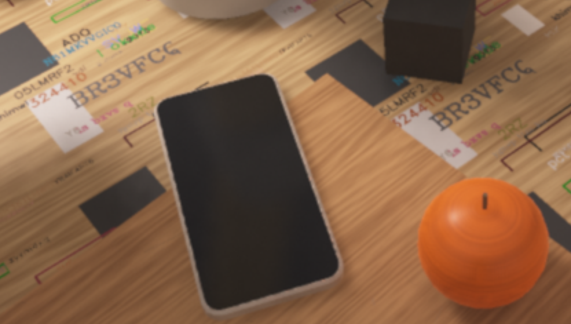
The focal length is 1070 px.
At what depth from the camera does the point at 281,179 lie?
0.580m

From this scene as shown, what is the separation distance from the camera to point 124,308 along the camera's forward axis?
21.69 inches

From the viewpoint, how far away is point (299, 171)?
1.909ft

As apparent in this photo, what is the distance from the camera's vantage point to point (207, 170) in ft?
1.935

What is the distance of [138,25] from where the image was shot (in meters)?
0.680

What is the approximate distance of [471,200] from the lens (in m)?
0.496

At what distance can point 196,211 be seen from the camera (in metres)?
0.573

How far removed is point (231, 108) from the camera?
24.26 inches

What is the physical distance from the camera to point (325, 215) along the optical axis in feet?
1.847
